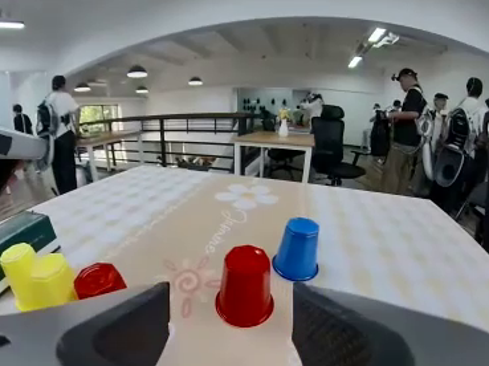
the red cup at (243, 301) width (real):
5 centimeters.
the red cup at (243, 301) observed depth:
20 centimeters.
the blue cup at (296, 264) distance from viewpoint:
26 centimeters.
